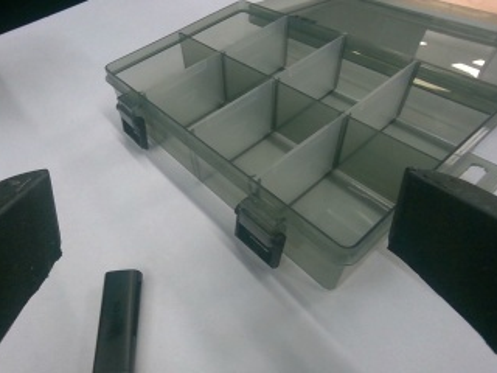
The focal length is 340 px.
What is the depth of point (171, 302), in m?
0.159
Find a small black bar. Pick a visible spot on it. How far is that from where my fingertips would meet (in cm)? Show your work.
Where the fingertips would meet: at (226, 206), depth ≈ 11.2 cm
Small black bar: at (118, 320), depth ≈ 14.9 cm
Forward = object depth − fingertip depth = 14.9 − 11.2 = 3.7 cm
Right of the fingertips ≈ -4.5 cm
Down from the fingertips ≈ 5.3 cm
Straight-line distance = √(forward² + right² + down²) = √(3.7² + (-4.5)² + 5.3²) = 7.9 cm
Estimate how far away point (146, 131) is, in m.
0.223
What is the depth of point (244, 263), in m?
0.167
